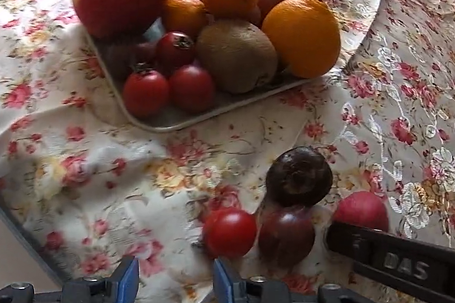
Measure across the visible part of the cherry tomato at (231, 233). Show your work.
Physical size ≈ 3.2 cm
Endpoints: (202, 233), (256, 233)
Apparent size = 256 − 202 = 54 px
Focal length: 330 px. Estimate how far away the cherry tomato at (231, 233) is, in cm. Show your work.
Depth = focal length × physical size ÷ apparent size = 330 × 3.2 ÷ 54 = 19.6 cm
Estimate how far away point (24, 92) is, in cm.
23.1
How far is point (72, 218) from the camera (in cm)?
20.4
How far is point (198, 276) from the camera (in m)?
0.193
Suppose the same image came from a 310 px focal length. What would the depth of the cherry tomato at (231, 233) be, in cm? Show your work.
Depth = focal length × physical size ÷ apparent size = 310 × 3.2 ÷ 54 = 18.4 cm
